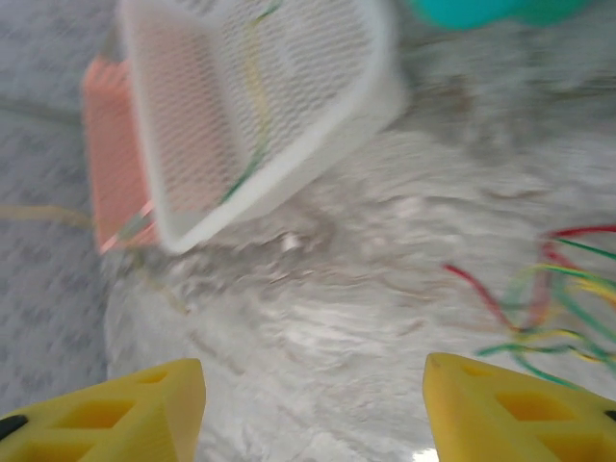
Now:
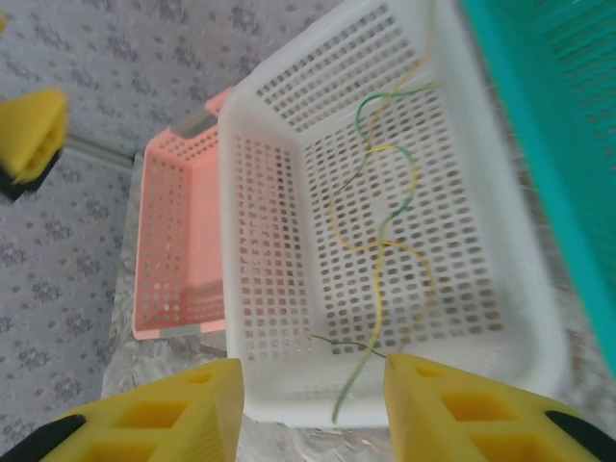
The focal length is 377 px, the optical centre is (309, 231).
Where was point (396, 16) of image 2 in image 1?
out of view
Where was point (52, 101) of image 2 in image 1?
out of view
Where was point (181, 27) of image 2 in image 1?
out of view
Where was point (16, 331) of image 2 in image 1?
[15, 292]
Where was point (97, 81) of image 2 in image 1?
[24, 28]
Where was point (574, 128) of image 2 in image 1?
out of view
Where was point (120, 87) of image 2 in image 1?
[49, 31]
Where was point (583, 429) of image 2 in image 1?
on the gripper
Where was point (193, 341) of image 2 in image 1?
[165, 253]
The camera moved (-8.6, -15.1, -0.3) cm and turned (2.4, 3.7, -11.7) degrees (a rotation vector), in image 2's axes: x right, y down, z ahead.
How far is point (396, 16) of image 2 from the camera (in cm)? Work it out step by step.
Same point in image 1: out of view, so can't triangulate
Depth by eye ≈ 34.4 cm
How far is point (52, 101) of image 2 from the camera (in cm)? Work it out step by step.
Same point in image 1: out of view, so can't triangulate
Depth by eye ≈ 25.0 cm
